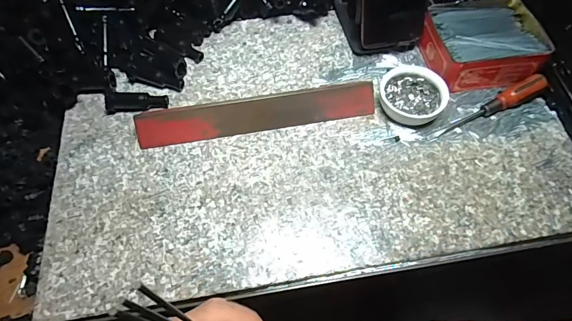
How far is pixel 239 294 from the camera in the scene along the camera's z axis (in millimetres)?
333

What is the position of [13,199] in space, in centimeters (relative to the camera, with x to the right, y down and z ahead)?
(-26.6, 3.8, 36.9)

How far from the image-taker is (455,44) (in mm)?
442

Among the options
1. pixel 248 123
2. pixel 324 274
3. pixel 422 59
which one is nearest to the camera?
pixel 324 274

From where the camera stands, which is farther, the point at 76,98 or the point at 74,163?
the point at 76,98

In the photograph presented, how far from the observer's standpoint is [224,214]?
36.8 cm

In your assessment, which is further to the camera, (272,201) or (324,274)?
(272,201)

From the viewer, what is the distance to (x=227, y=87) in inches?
17.83

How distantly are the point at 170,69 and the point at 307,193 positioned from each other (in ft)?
0.71

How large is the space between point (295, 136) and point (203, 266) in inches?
6.57

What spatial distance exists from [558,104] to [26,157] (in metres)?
0.59

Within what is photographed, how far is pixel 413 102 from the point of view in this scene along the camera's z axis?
1.397ft

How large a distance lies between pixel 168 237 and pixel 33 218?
139mm

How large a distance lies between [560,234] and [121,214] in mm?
423

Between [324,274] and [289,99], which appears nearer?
[324,274]

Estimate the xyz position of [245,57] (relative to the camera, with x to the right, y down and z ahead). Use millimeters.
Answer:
(-51, -130, 479)

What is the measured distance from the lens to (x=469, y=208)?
0.37m

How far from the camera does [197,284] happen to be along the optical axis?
13.09 inches

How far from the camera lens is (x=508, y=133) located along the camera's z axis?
41.9 centimetres

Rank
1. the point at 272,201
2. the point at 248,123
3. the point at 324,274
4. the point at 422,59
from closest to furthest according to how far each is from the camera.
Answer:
the point at 324,274 < the point at 272,201 < the point at 248,123 < the point at 422,59

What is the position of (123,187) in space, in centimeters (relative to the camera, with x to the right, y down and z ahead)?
(-16.4, 2.7, 38.3)

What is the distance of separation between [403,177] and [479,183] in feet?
0.26

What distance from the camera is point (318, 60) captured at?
18.79 inches
